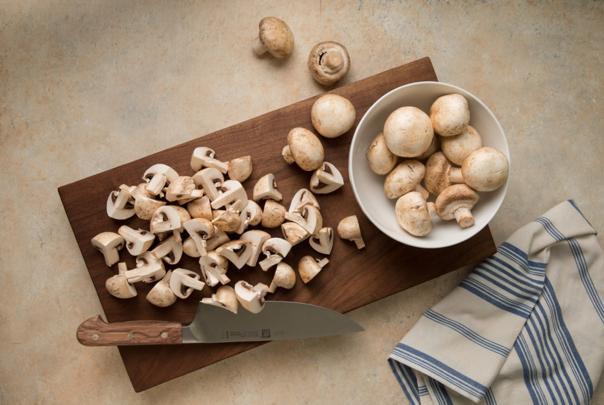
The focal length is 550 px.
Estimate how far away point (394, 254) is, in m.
0.64
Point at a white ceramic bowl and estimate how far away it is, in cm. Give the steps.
Position in the image: (375, 181)
Edges: (416, 82), (423, 247)
Size in pixels = √((423 − 416)² + (247 − 82)²) = 165 px
Real size ≈ 17.8 cm
Distance from the camera = focal length × real size ÷ size in pixels = 550 × 17.8 ÷ 165 = 59.3 cm
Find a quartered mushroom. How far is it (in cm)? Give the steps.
Position in the image: (136, 239)
Edges: (117, 230), (150, 246)
Size in pixels = √((150 − 117)² + (246 − 230)²) = 37 px
Real size ≈ 4.2 cm
Distance from the camera = focal length × real size ÷ size in pixels = 550 × 4.2 ÷ 37 = 62.4 cm
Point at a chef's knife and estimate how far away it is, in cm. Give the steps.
Position in the image: (223, 325)
Edges: (76, 335), (356, 323)
Size in pixels = √((356 − 76)² + (335 − 323)²) = 280 px
Real size ≈ 32.4 cm
Distance from the camera = focal length × real size ÷ size in pixels = 550 × 32.4 ÷ 280 = 63.6 cm
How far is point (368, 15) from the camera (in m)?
0.72
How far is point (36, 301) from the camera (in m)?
0.71
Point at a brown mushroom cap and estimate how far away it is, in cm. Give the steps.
Position in the image: (408, 131)
Edges: (407, 106), (409, 157)
Size in pixels = √((409 − 407)² + (157 − 106)²) = 51 px
Real size ≈ 5.2 cm
Distance from the camera = focal length × real size ÷ size in pixels = 550 × 5.2 ÷ 51 = 56.1 cm
